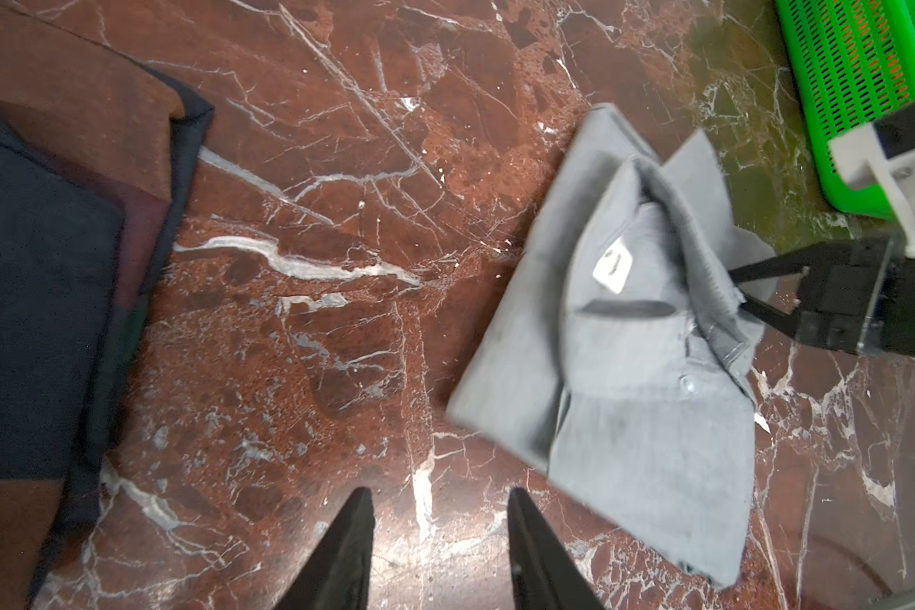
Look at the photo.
For alignment with the grey cloth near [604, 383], what lateral step should the arm take (centimetres)? Use a full sentence. The lateral shift required before the jaws line up with the grey cloth is 10.9 centimeters right.
Checking alignment with the label: does the arm go left or right? Use a full sentence. The label lies to the gripper's right.
From the fingertips, how far forward (along the gripper axis) is the grey cloth (centimetres)? Use a full sentence. Along the gripper's pointing direction, the grey cloth lies ahead of the fingertips by 12.3 centimeters.
